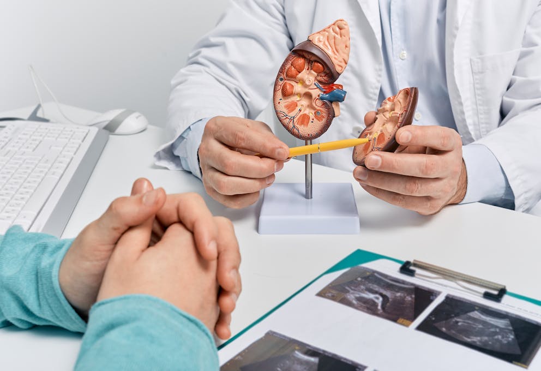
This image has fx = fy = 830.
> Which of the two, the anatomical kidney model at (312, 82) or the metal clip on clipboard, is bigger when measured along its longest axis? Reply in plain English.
The anatomical kidney model is larger.
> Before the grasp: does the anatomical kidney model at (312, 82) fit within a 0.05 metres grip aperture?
no
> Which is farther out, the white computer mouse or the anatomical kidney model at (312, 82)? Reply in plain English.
The white computer mouse is farther.
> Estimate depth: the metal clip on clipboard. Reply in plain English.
Estimated at 0.786 metres.
